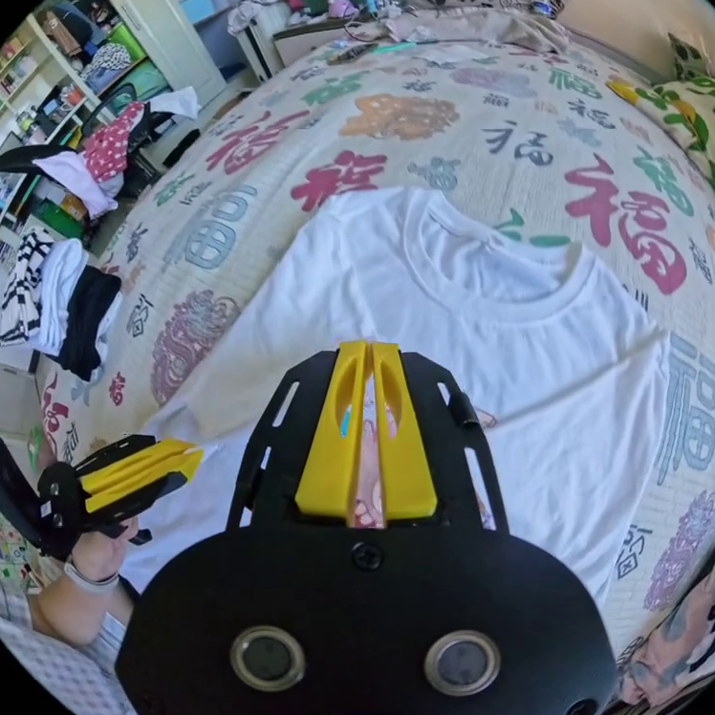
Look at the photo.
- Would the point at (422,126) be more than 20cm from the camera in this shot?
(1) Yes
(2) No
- 1
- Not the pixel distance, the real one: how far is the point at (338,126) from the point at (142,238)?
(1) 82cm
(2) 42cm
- 2
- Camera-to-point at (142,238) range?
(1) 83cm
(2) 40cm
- 2
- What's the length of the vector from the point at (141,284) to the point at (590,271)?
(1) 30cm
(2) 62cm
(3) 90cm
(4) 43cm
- 2
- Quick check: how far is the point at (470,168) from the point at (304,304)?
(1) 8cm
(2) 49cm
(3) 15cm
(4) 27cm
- 4
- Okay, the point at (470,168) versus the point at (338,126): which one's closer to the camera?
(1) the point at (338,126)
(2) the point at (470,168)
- 2
